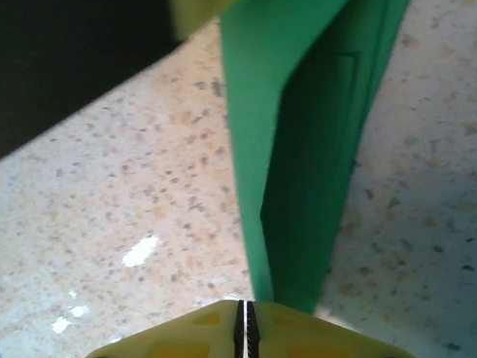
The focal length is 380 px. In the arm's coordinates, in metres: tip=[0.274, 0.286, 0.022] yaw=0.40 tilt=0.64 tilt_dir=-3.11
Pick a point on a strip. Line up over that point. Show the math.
Strip: pixel (312, 155)
Going straight down, the gripper lands at: (268, 299)
Offset right in the image ≈ 0.010 m
Offset up in the image ≈ 0.040 m
Image right, in the arm's axes = (cos(yaw), sin(yaw)) = (cos(0.40), sin(0.40)) = (0.921, 0.389)
Image up, in the arm's axes = (-sin(yaw), cos(yaw)) = (-0.389, 0.921)
Move = offset right · image right + offset up · image up = 0.010 · (0.921, 0.389) + 0.040 · (-0.389, 0.921) = (-0.006, 0.041) m
Goal = tip + move = (0.274, 0.286) + (-0.006, 0.041) = (0.268, 0.327) m
Distance to move = √((-0.006)² + 0.041²) = 0.041 m
Lined up before moving (within 0.02 m)? 0.041 ≥ 0.02, so no
